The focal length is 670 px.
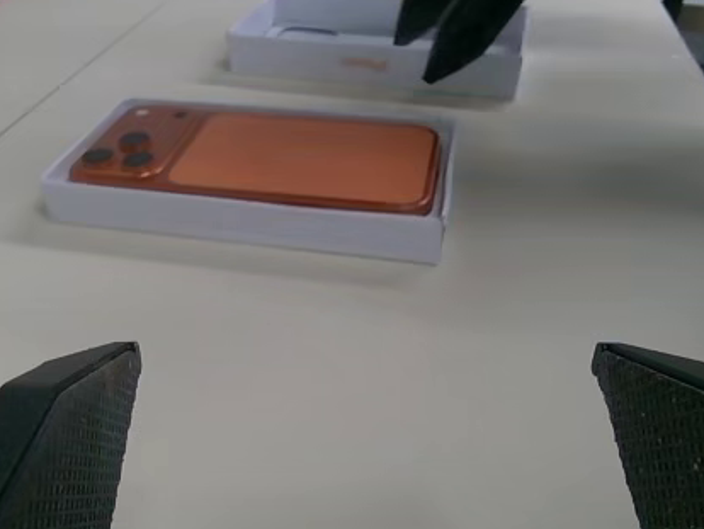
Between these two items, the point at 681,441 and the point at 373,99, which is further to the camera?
the point at 373,99

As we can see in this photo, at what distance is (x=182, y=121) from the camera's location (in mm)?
320

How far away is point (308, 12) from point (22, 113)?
21.4cm

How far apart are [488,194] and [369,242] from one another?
0.247ft

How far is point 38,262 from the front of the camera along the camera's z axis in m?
0.27

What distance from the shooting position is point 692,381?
0.265 feet

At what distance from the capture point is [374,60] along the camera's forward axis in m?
0.40

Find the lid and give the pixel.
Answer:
[357,41]

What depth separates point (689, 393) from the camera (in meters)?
0.08

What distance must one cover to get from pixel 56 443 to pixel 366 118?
0.28m

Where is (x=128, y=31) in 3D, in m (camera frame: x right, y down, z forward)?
(-0.164, -0.171, 0.489)

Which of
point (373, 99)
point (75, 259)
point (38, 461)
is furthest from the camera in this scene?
point (373, 99)

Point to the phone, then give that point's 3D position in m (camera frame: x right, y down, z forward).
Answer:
(271, 160), at (-0.035, -0.045, 0.293)

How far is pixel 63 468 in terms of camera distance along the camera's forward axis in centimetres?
6.9

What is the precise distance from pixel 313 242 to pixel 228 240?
0.121 feet

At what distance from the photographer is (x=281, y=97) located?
0.39m

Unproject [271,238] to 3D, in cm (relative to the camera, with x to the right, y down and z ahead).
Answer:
(-3.3, -1.0, 27.4)

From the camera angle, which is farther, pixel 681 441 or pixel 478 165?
pixel 478 165

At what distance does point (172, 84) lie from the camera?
1.335 ft
